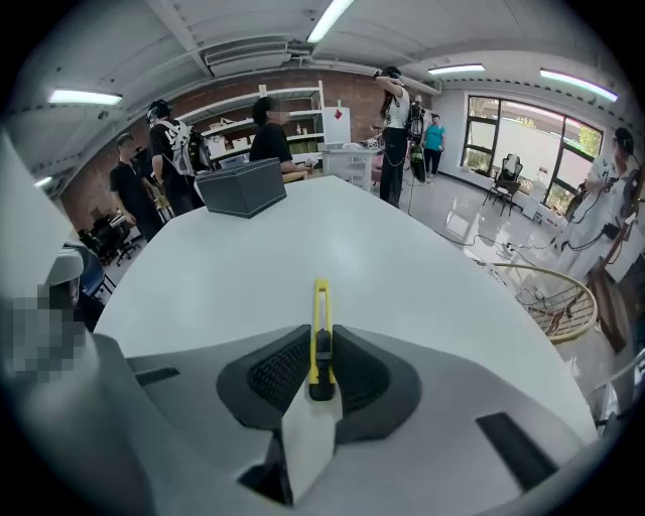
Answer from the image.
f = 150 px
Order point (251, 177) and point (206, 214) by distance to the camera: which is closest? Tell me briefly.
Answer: Point (251, 177), by the look of it.
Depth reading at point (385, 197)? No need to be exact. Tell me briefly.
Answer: Depth: 157 centimetres.
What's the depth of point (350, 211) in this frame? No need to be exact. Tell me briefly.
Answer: Roughly 26 centimetres.
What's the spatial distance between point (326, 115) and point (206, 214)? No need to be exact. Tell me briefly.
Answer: About 302 centimetres apart.
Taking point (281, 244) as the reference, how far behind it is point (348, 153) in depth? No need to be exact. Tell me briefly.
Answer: 111 centimetres farther.
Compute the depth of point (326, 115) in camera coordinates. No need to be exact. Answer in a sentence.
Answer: I'd say 218 centimetres.
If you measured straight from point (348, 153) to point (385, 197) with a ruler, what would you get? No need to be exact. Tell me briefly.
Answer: Close to 62 centimetres.
